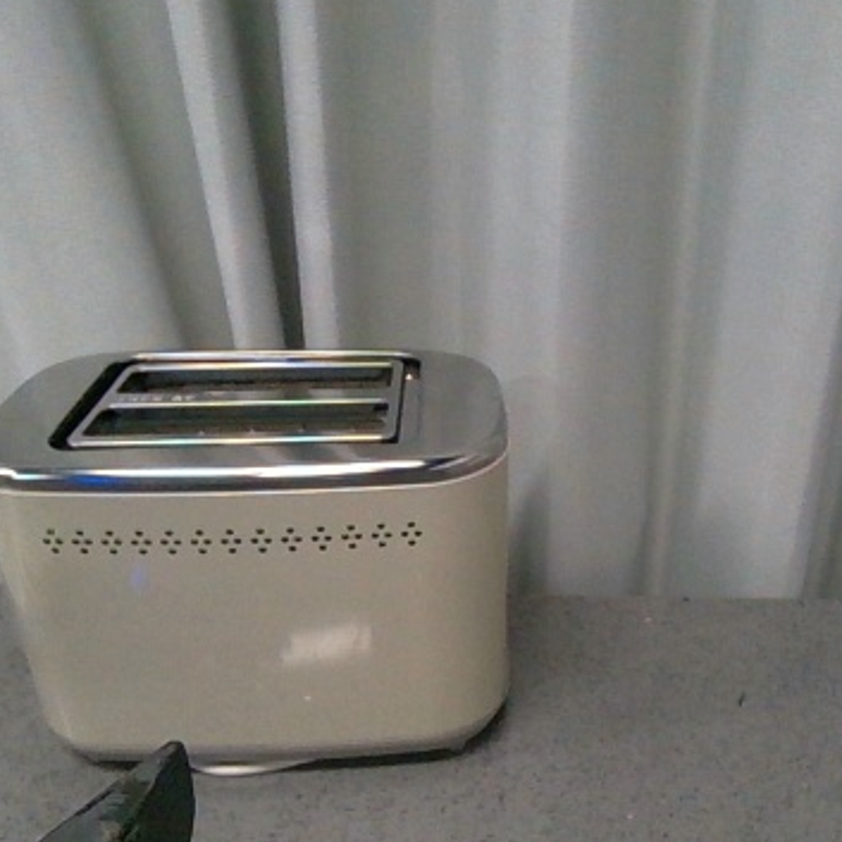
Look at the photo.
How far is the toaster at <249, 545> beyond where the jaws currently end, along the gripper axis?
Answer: Approx. 11.4 in
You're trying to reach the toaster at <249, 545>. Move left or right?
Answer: Left
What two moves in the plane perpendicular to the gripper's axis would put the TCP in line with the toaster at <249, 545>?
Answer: 4.5 in to the left, 5.4 in down
